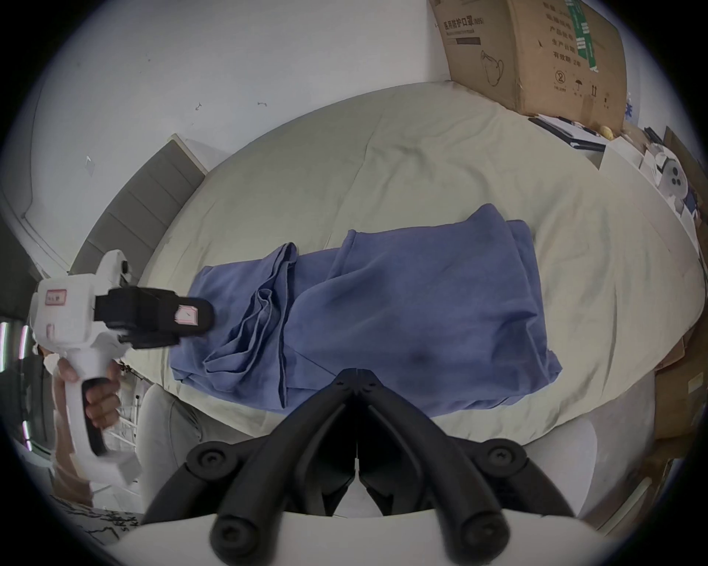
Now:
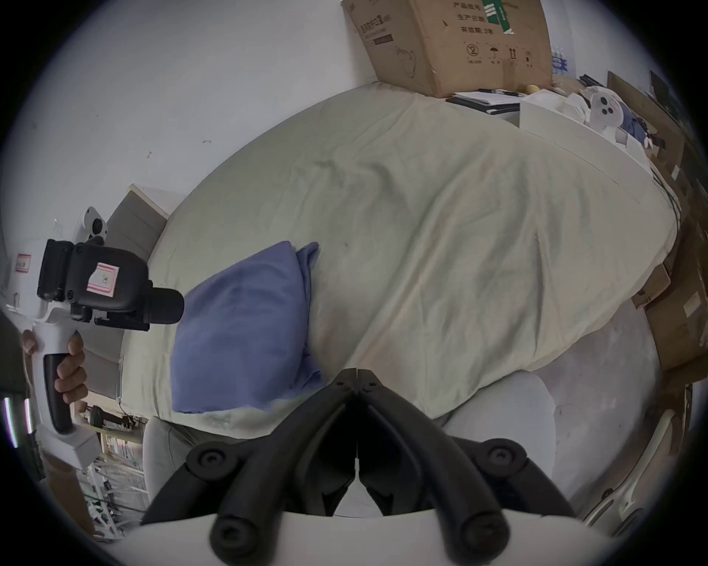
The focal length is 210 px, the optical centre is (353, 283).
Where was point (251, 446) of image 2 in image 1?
on the gripper
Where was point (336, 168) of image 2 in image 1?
[424, 158]
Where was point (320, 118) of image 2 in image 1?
[393, 104]
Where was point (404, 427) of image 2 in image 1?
on the gripper
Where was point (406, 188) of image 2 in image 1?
[505, 203]
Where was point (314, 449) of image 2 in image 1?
on the gripper
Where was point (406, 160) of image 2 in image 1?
[502, 173]
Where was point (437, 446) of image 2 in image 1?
on the gripper
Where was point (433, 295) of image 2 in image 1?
hidden
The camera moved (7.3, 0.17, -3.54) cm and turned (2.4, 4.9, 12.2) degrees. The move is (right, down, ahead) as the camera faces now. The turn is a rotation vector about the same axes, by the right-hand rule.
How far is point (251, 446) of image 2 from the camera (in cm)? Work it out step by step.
Same point in image 1: it moves with the camera, so can't triangulate
Depth by eye: about 4.7 cm
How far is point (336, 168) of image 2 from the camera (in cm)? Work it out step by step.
Same point in image 1: (424, 158)
Lens distortion: too large to triangulate
Depth by eye: about 33.0 cm
